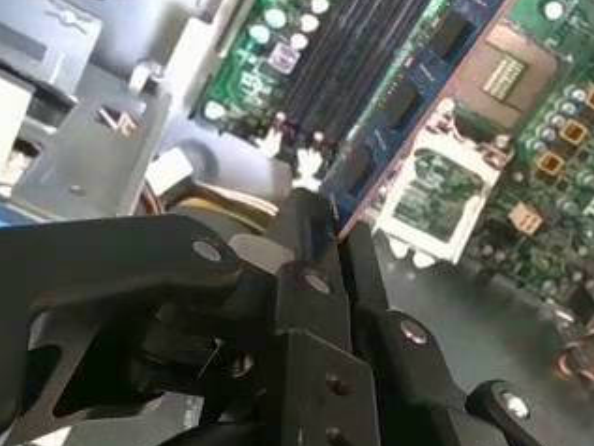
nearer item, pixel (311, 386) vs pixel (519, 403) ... pixel (311, 386)
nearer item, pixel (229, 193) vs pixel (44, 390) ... pixel (44, 390)
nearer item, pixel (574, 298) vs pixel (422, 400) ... pixel (422, 400)
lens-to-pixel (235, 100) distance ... 35.0 cm
